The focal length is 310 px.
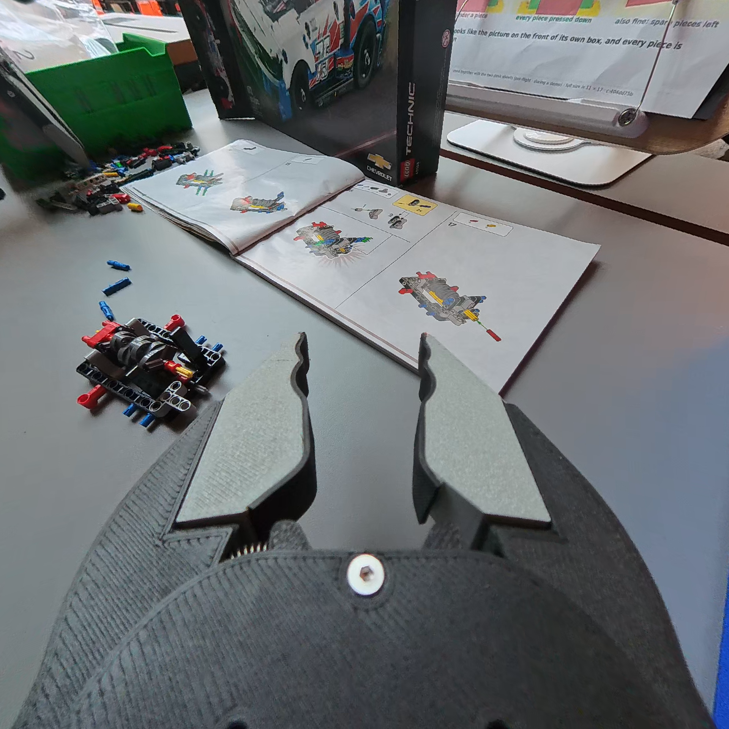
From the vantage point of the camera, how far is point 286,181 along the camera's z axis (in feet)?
1.226

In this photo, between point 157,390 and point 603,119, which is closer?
point 157,390

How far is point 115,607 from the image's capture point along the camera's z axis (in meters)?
0.049

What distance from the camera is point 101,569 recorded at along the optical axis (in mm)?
54

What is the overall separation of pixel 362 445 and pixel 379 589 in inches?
5.18

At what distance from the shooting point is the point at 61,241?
1.114 feet

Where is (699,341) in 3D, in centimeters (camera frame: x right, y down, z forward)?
(22.6, -1.6, 20.6)

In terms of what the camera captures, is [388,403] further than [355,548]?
Yes

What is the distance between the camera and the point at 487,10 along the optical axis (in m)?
0.301

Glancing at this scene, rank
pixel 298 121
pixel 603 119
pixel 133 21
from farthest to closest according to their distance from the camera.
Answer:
pixel 133 21, pixel 298 121, pixel 603 119

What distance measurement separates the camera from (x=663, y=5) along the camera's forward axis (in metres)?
0.236

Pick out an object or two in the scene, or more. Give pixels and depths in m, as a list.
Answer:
- printed sheet [571,59]: 0.271 m
- open instruction booklet [394,253]: 0.280 m

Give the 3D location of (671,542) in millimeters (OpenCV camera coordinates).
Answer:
(143, 83, 142)

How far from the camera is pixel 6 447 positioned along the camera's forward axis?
19.4 centimetres

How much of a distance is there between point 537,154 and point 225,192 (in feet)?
1.278

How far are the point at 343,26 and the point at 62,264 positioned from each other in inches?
14.51

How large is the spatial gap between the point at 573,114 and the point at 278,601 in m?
0.393

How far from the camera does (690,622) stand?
0.414 ft
